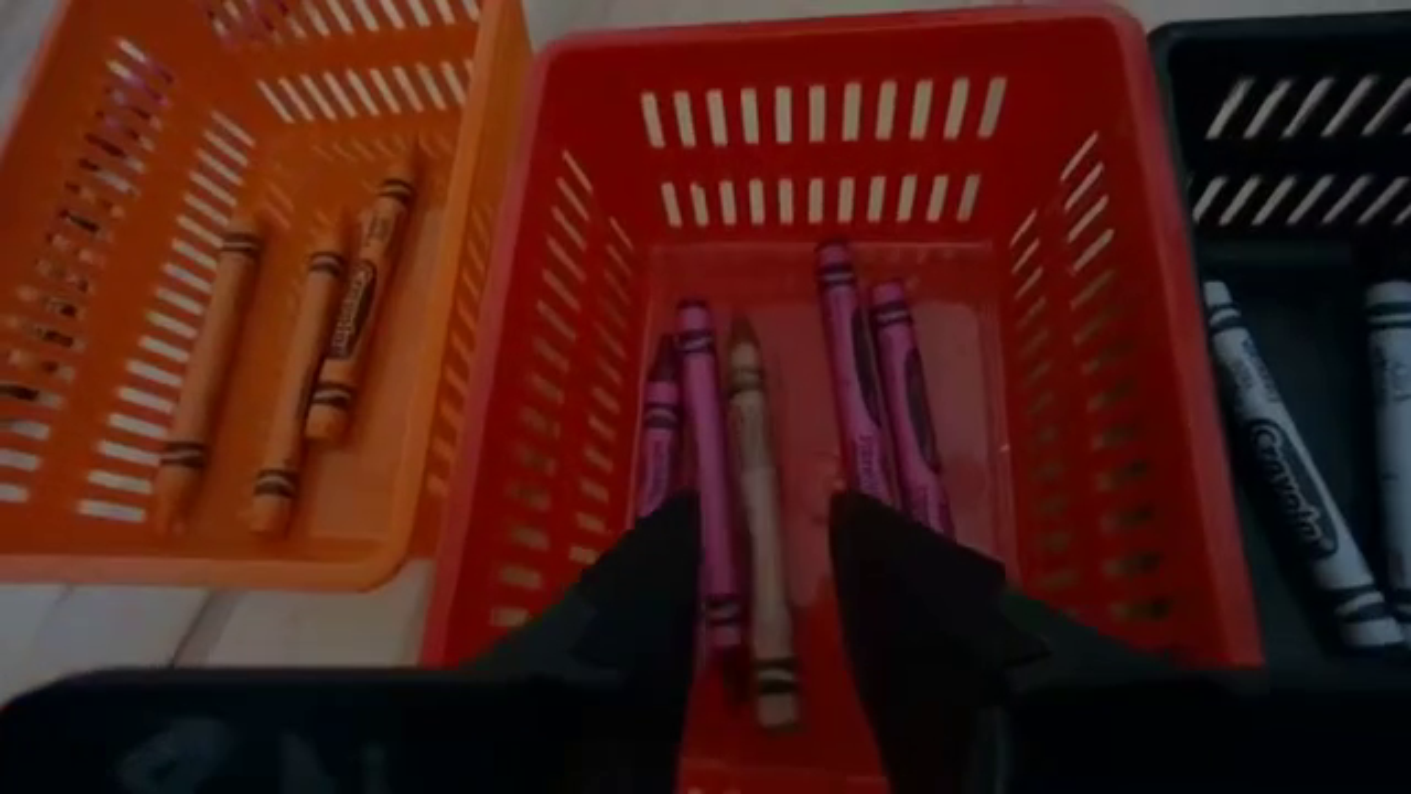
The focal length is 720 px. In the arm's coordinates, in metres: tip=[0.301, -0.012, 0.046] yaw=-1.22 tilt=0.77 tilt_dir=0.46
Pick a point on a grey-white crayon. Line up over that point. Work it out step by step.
Grey-white crayon: pixel (1370, 629)
Spot straight below the gripper: (782, 579)
Offset right in the picture ≈ 0.109 m
Offset up in the picture ≈ -0.012 m
Picture right, in the arm's axes = (cos(yaw), sin(yaw)) = (cos(-1.22), sin(-1.22)) = (0.344, -0.939)
Picture up, in the arm's axes = (-sin(yaw), cos(yaw)) = (0.939, 0.344)
Move = offset right × picture right + offset up × picture up = 0.109 × (0.344, -0.939) + (-0.012) × (0.939, 0.344) = (0.026, -0.106) m
New position = tip + move = (0.301, -0.012) + (0.026, -0.106) = (0.327, -0.118) m
Length of the move = √(0.026² + (-0.106)²) = 0.109 m
Already lined up (within 0.02 m)? 0.109 ≥ 0.02, so no
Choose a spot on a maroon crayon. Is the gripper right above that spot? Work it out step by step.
Maroon crayon: pixel (905, 378)
Spot straight below the gripper: (782, 579)
Offset right in the picture ≈ 0.029 m
Offset up in the picture ≈ 0.042 m
Picture right, in the arm's axes = (cos(yaw), sin(yaw)) = (cos(-1.22), sin(-1.22)) = (0.344, -0.939)
Picture up, in the arm's axes = (-sin(yaw), cos(yaw)) = (0.939, 0.344)
Move = offset right × picture right + offset up × picture up = 0.029 × (0.344, -0.939) + 0.042 × (0.939, 0.344) = (0.049, -0.013) m
New position = tip + move = (0.301, -0.012) + (0.049, -0.013) = (0.350, -0.025) m
Length of the move = √(0.049² + (-0.013)²) = 0.051 m
Lined up (within 0.02 m)? 0.051 ≥ 0.02, so no
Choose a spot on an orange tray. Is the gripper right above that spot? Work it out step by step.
Orange tray: pixel (212, 106)
Spot straight below the gripper: (782, 579)
Offset right in the picture ≈ -0.152 m
Offset up in the picture ≈ 0.130 m
Picture right, in the arm's axes = (cos(yaw), sin(yaw)) = (cos(-1.22), sin(-1.22)) = (0.344, -0.939)
Picture up, in the arm's axes = (-sin(yaw), cos(yaw)) = (0.939, 0.344)
Move = offset right × picture right + offset up × picture up = -0.152 × (0.344, -0.939) + 0.130 × (0.939, 0.344) = (0.070, 0.187) m
New position = tip + move = (0.301, -0.012) + (0.070, 0.187) = (0.371, 0.175) m
Length of the move = √(0.070² + 0.187²) = 0.200 m
Lined up (within 0.02 m)? 0.200 ≥ 0.02, so no
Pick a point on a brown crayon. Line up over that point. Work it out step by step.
Brown crayon: pixel (384, 221)
Spot straight below the gripper: (782, 579)
Offset right in the picture ≈ -0.101 m
Offset up in the picture ≈ 0.096 m
Picture right, in the arm's axes = (cos(yaw), sin(yaw)) = (cos(-1.22), sin(-1.22)) = (0.344, -0.939)
Picture up, in the arm's axes = (-sin(yaw), cos(yaw)) = (0.939, 0.344)
Move = offset right × picture right + offset up × picture up = -0.101 × (0.344, -0.939) + 0.096 × (0.939, 0.344) = (0.055, 0.128) m
New position = tip + move = (0.301, -0.012) + (0.055, 0.128) = (0.356, 0.116) m
Length of the move = √(0.055² + 0.128²) = 0.139 m
Already lined up (within 0.02 m)? 0.139 ≥ 0.02, so no
